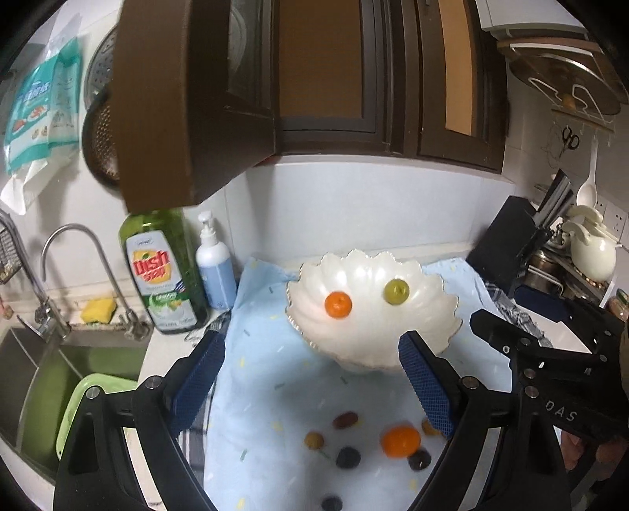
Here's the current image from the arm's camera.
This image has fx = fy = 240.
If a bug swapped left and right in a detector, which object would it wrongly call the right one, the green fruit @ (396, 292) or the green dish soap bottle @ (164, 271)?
the green dish soap bottle
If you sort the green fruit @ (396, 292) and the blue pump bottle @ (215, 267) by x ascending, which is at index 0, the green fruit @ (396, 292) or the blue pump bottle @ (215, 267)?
the blue pump bottle
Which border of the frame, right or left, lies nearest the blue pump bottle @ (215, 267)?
left
